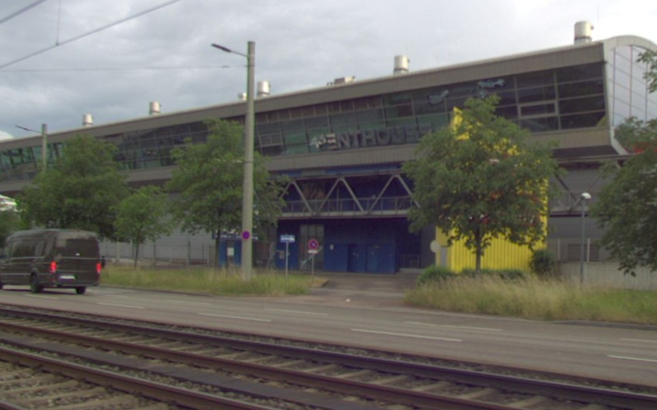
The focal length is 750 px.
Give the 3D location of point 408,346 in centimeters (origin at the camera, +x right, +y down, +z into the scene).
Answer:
(134, 227, 1219)

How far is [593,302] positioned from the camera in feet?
67.0

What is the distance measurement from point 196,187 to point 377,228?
25119 millimetres

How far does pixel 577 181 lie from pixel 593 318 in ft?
116

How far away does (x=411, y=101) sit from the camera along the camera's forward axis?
2254 inches

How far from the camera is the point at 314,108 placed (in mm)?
64359

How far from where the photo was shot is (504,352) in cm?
1143

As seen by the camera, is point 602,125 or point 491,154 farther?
point 602,125

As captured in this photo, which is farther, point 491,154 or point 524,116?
point 524,116

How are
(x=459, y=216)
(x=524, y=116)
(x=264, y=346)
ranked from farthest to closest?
(x=524, y=116)
(x=459, y=216)
(x=264, y=346)

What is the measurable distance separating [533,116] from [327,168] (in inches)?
795

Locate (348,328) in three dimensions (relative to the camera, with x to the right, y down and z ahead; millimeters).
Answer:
(473, 2629, 16286)

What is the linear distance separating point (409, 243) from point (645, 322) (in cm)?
4290

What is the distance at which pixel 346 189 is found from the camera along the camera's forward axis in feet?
208

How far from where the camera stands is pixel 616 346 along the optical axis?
12807mm

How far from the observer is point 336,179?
62989mm

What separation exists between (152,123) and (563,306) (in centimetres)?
6549

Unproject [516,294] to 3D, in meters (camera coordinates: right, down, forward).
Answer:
(5.72, 2.64, 22.07)

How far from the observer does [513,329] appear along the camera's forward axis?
16.9 m

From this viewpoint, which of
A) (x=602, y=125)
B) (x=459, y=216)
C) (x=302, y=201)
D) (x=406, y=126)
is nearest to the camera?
(x=459, y=216)

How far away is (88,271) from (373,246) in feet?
110

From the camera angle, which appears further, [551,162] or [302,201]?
[302,201]

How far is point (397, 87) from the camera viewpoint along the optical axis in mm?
57498
